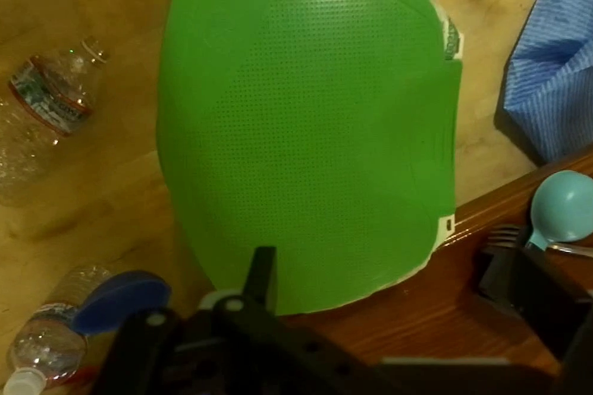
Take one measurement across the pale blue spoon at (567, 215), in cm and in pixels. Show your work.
Actual span ≈ 6.9 cm
Endpoints: (566, 242), (571, 171)
Span in the image = sqrt((571 - 566)^2 + (242 - 171)^2) = 71 px
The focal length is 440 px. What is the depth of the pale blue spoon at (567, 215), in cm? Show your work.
Distance = focal length * actual span / span in the image = 440 * 6.9 / 71 = 42.8 cm
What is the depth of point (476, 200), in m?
0.452
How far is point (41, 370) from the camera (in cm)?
38.4
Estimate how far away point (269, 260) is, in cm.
14.2
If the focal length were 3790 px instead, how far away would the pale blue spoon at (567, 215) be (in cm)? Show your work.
Distance = focal length * actual span / span in the image = 3790 * 6.9 / 71 = 368.3 cm
